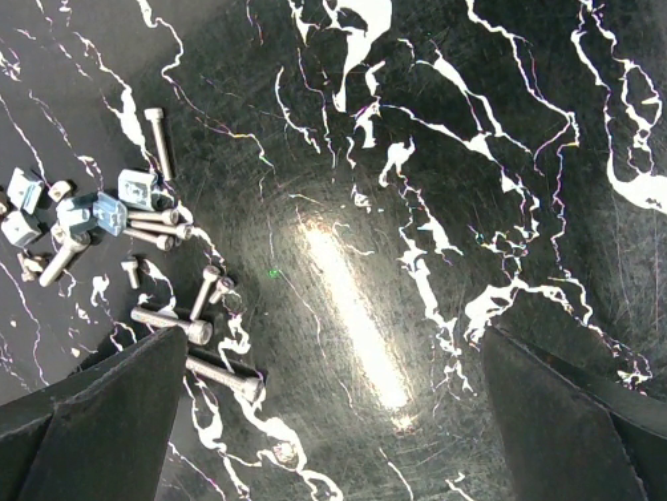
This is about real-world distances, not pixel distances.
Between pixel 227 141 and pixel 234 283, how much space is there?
0.238 feet

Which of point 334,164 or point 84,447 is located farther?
point 334,164

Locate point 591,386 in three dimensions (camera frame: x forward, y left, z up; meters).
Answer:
(0.096, -0.049, -0.026)

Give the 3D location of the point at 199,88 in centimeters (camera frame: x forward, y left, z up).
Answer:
(24.7, 6.3, 7.6)

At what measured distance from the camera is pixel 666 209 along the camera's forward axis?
0.661 feet

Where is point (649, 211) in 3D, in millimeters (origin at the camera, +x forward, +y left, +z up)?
(204, -125, 15)

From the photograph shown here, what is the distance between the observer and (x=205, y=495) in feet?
1.07

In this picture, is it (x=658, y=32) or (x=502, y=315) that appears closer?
(x=658, y=32)

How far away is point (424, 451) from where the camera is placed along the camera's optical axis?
0.27 meters

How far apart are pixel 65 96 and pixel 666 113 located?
0.904 ft

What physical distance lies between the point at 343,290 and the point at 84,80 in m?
0.17

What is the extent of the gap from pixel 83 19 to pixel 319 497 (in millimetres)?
284

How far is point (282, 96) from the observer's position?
236 millimetres

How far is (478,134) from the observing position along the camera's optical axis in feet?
0.71

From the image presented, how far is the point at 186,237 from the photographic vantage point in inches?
10.62

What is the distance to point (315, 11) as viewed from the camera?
22.2cm

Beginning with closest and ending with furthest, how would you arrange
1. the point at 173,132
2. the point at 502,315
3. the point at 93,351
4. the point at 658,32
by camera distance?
the point at 658,32, the point at 502,315, the point at 173,132, the point at 93,351

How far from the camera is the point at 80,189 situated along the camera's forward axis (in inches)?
11.24

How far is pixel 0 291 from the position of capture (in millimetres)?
329

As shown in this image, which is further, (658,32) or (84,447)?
(658,32)

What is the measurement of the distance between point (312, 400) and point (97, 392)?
194 mm

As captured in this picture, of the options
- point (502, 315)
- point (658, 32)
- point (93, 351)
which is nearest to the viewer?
point (658, 32)

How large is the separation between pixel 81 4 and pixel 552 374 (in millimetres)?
266
